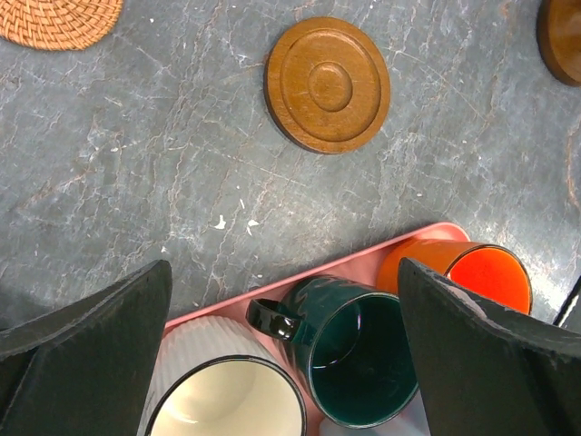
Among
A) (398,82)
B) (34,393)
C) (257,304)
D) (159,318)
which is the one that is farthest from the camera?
(398,82)

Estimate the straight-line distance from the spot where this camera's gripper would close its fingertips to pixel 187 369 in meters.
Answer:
0.098

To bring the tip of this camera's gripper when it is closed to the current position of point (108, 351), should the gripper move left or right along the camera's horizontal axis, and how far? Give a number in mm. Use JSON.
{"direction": "left", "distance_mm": 41}

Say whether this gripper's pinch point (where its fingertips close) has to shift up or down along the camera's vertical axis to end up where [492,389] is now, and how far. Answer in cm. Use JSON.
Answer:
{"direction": "down", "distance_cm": 1.7}

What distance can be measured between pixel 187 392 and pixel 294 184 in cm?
17.6

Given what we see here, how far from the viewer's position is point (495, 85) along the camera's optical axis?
38.9cm

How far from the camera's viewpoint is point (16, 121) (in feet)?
0.835

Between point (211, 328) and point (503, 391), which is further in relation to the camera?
point (211, 328)

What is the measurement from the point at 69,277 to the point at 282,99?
0.201 m

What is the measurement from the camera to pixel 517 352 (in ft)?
0.241

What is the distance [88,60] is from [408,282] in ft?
0.849

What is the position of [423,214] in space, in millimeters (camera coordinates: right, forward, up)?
(123, 364, 3)

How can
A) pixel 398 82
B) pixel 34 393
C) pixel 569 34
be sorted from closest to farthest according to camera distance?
pixel 34 393
pixel 398 82
pixel 569 34

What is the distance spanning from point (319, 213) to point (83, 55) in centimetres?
20.8

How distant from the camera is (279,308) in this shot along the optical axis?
0.981 ft

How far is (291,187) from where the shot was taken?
1.050 ft

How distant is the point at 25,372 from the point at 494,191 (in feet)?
1.359

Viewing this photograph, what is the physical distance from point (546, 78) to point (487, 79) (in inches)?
3.20

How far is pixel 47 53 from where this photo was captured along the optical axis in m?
0.259

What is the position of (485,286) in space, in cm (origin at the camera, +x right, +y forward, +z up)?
(14.9, 30.0, -5.3)

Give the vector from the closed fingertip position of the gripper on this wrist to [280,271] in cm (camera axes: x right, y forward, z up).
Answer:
(-0.5, 17.0, -2.4)

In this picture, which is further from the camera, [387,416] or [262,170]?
[262,170]

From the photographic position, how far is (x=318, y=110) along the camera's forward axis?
31.8cm

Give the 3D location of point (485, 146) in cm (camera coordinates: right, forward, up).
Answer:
(19.2, 38.7, 7.0)

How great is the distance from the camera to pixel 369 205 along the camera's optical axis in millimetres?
345

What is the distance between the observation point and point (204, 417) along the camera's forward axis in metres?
0.288
